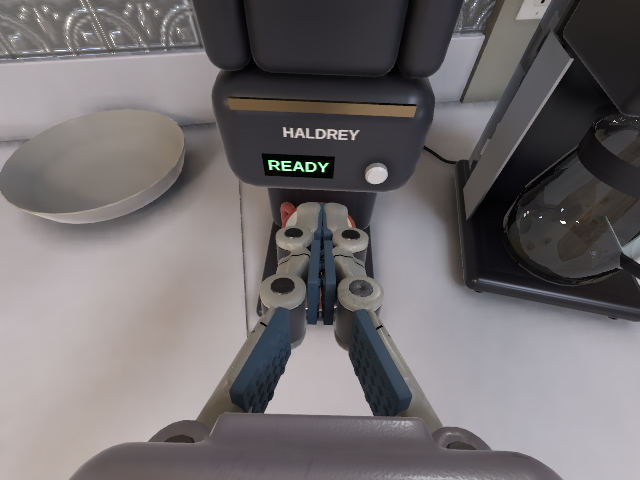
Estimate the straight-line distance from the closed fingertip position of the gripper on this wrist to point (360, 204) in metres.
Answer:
0.24

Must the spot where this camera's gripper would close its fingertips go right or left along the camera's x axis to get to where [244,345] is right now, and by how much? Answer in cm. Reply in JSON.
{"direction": "left", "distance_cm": 2.2}

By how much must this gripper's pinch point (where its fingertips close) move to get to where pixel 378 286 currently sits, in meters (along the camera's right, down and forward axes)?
(0.018, 0.016, -0.045)

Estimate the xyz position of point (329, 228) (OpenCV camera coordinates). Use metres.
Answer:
(0.004, -0.005, 0.126)

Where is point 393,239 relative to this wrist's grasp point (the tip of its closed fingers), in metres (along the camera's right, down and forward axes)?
(0.114, 0.000, 0.315)

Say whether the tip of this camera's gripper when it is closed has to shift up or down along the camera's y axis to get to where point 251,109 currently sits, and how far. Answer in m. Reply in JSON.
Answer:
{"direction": "up", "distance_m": 0.070}

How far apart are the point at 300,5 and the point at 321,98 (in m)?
0.04

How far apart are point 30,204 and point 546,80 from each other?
0.69 meters

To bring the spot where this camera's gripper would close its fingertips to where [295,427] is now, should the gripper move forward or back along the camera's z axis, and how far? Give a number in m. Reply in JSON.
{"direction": "back", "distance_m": 0.089}

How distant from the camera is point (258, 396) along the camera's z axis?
76 millimetres

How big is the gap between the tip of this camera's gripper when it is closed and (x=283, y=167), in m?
0.07

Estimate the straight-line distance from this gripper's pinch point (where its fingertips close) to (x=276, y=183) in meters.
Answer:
0.08

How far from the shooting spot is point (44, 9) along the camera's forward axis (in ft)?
1.49

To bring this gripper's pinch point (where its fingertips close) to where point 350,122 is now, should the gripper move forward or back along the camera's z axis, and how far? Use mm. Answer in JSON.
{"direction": "forward", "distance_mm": 24}

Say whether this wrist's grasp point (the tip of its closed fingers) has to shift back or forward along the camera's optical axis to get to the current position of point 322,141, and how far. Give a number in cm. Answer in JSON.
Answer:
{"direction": "forward", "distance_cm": 3.4}

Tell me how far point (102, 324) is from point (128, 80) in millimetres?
446

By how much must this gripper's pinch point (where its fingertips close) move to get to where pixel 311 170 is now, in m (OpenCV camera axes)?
(-0.006, -0.045, 0.051)

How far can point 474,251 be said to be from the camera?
40.2cm

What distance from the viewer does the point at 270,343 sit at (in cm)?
7.7

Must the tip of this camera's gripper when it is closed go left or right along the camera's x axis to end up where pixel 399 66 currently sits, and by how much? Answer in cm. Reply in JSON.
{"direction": "right", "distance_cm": 4.1}
